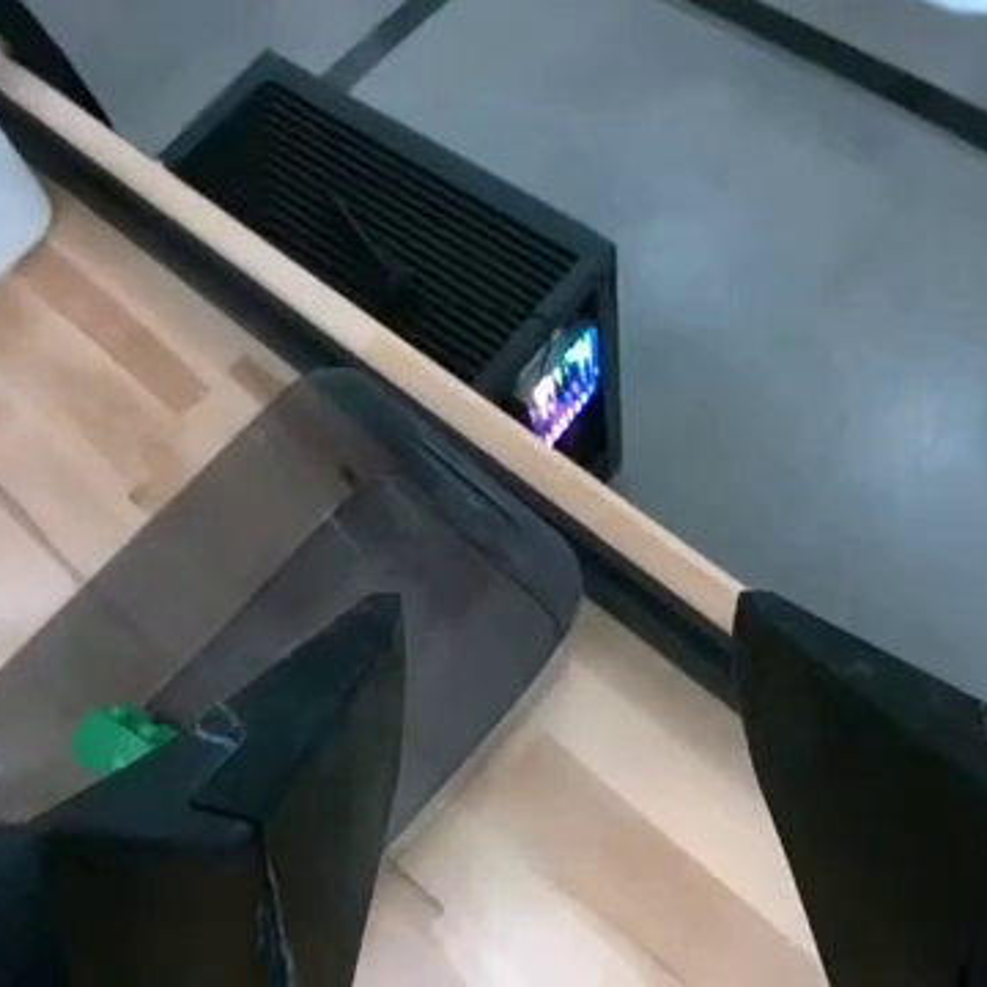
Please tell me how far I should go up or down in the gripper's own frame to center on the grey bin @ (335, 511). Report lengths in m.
0.093 meters down

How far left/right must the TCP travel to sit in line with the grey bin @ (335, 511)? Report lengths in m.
0.088 meters left

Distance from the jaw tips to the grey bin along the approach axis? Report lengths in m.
0.274 meters

